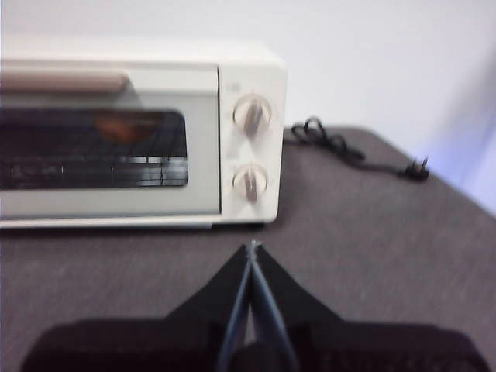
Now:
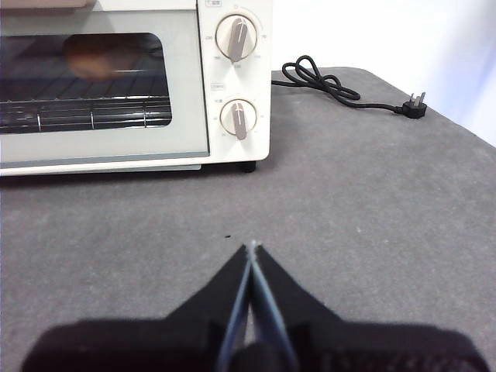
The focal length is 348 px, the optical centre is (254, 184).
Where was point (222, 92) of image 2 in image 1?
[236, 161]
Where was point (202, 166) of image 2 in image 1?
[213, 225]
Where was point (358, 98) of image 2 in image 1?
[363, 158]
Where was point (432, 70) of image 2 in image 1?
[435, 132]
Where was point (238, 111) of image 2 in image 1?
[250, 178]
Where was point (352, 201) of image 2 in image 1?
[356, 265]
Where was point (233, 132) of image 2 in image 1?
[245, 195]
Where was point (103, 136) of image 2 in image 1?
[123, 194]
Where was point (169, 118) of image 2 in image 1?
[185, 180]
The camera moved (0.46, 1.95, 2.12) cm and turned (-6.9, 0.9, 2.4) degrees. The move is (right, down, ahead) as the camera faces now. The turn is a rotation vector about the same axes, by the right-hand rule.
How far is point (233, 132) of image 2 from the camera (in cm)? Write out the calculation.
Match in image 1: (245, 195)
Lens distortion: small
Without the rotation = (245, 195) rotated by (6.9, -0.9, -2.4) degrees = (239, 153)
Shift in y = 153 - 132 = 21 px
Pixels from centre = 153 - 184 = -31 px
Depth = (focal length · move down - pixels from centre · move ahead) / shift = (348 · 1.95 - (-31) · 2.12) / 21 = (678.6 - (-65.72)) / 21 = 744.32 / 21 = 35.4 cm
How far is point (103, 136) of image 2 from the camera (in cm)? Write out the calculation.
Match in image 1: (123, 194)
Lens distortion: small
Without the rotation = (123, 194) rotated by (6.9, -0.9, -2.4) degrees = (116, 158)
Shift in y = 158 - 136 = 22 px
Pixels from centre = 158 - 184 = -26 px
Depth = (focal length · move down - pixels from centre · move ahead) / shift = (348 · 1.95 - (-26) · 2.12) / 22 = (678.6 - (-55.12)) / 22 = 733.72 / 22 = 33.4 cm
